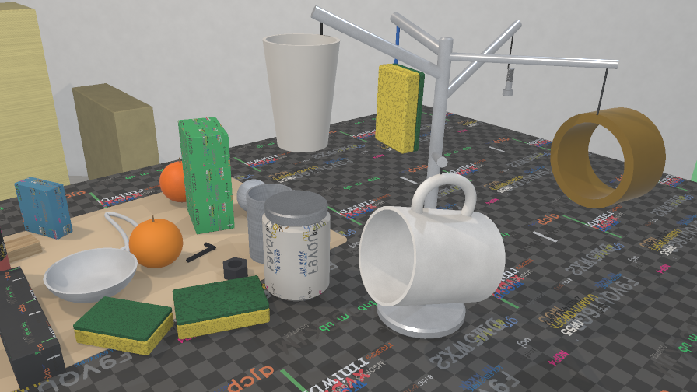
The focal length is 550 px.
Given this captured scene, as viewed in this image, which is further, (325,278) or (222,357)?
(325,278)

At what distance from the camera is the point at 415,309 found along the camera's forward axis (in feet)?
2.221

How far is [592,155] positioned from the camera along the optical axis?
4.081 feet

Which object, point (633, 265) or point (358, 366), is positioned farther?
point (633, 265)

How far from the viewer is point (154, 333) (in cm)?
61.5

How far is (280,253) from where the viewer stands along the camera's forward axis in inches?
26.61

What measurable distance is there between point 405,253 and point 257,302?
0.219 meters

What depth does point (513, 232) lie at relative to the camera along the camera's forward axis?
2.938 ft

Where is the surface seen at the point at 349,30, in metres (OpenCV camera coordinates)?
(0.001, -0.159, 0.530)

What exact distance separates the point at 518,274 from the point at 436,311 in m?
0.175

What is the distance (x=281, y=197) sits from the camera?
0.702 meters

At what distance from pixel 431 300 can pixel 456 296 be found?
2.5 centimetres

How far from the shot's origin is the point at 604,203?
0.532 m

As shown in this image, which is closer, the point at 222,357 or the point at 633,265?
the point at 222,357

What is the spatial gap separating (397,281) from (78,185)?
0.754 metres

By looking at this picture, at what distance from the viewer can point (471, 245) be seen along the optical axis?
47.0 cm

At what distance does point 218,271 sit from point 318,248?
172 mm

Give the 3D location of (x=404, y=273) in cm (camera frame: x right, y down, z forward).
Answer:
(5.4, 7.4, 52.7)

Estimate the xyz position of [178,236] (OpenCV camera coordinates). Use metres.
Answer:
(-0.235, 0.056, 0.761)

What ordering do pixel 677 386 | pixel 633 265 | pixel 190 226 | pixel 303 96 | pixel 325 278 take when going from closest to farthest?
pixel 303 96 < pixel 677 386 < pixel 325 278 < pixel 633 265 < pixel 190 226

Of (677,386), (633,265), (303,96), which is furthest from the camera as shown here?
(633,265)

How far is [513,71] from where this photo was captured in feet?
2.187

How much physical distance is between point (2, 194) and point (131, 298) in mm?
1940
